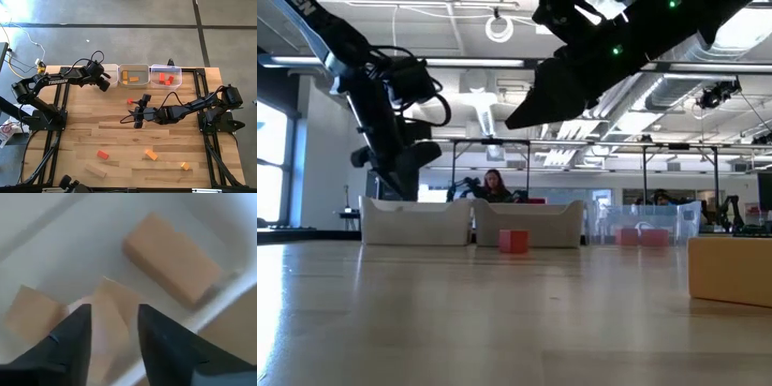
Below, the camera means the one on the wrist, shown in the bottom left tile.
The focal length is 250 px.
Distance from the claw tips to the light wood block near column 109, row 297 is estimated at 2.1 inches.
